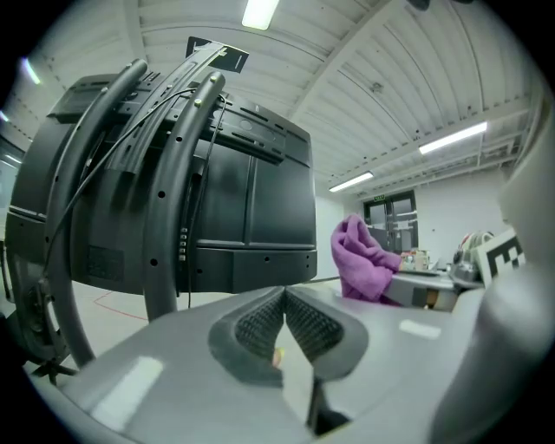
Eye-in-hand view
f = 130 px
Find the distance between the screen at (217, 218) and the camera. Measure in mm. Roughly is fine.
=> 295 millimetres
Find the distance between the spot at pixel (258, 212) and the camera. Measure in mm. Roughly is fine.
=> 361 millimetres
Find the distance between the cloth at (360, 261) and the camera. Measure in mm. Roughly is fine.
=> 136 millimetres
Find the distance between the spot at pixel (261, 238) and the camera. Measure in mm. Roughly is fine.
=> 355 millimetres
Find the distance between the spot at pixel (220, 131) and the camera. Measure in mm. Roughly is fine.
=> 235 millimetres
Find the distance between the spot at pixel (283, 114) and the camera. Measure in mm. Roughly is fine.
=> 1569 millimetres
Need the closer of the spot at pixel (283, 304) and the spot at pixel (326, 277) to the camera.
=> the spot at pixel (283, 304)
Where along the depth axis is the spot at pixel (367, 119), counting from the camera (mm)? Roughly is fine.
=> 1419 millimetres
